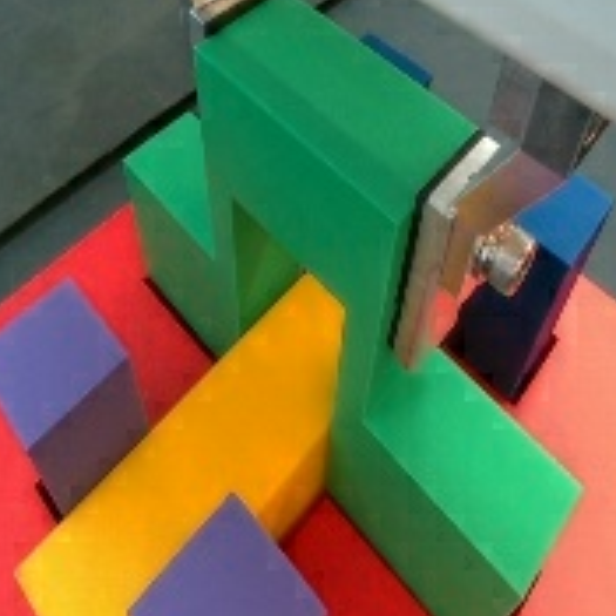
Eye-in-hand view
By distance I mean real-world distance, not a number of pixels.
spatial distance point (86,272) to point (61,480)	9.9 centimeters
point (420,406) camera depth	15.5 centimeters
camera range to point (593,72)	6.3 centimeters
closer: point (557,596) or point (293,72)	Point (293,72)
measured depth of point (589,65)	6.3 centimeters
camera range to point (86,272)	22.6 centimeters
point (61,480) depth from viewpoint	14.2 centimeters
